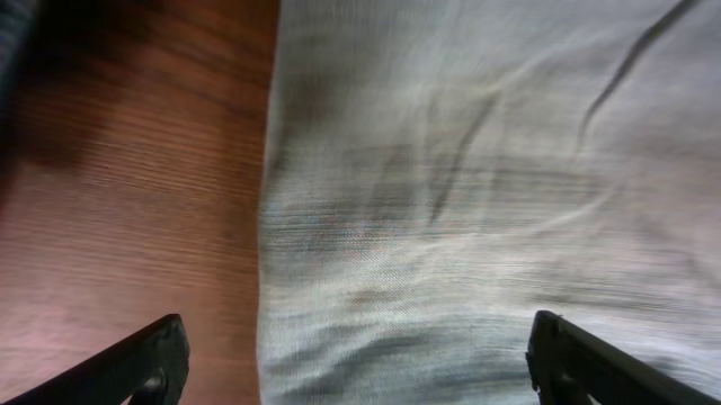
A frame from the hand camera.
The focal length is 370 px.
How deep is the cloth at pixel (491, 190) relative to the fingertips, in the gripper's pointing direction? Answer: 7.7 centimeters
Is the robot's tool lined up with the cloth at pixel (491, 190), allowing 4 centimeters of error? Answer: no
